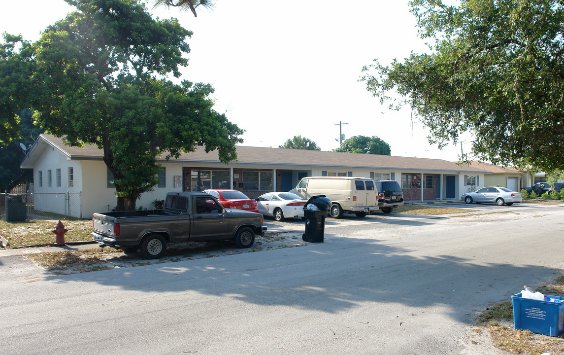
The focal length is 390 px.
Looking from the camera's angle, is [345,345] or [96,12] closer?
[345,345]

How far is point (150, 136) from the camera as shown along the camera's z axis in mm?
13375

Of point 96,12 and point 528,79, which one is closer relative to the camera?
point 528,79

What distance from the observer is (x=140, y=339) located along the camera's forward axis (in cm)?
477

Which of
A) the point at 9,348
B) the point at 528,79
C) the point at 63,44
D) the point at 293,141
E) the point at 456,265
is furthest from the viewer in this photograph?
the point at 293,141

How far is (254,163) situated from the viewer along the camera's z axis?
78.0ft

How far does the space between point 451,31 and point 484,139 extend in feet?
9.07

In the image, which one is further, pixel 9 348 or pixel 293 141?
pixel 293 141

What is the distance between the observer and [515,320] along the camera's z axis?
17.2 ft

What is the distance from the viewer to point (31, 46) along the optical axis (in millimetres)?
13312

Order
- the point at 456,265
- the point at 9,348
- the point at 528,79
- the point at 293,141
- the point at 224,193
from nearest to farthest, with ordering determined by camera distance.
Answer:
the point at 9,348, the point at 528,79, the point at 456,265, the point at 224,193, the point at 293,141

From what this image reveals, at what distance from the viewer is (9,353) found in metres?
4.36

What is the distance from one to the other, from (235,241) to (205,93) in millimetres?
6183

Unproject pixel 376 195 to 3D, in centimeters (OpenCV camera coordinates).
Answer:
(497, 95, 2066)

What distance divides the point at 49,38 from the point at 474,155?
1361 centimetres

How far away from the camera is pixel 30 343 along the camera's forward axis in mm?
4625

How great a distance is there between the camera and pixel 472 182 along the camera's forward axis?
39.4m

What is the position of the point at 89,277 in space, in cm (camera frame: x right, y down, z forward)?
(-397, 205, 805)

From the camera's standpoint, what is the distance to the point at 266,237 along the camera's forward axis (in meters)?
13.7

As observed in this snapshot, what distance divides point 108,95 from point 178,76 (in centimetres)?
370

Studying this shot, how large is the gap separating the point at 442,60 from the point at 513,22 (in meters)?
1.54

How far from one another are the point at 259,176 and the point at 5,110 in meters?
15.5

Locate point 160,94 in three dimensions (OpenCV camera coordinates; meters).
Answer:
(-4.45, -3.04, 14.30)
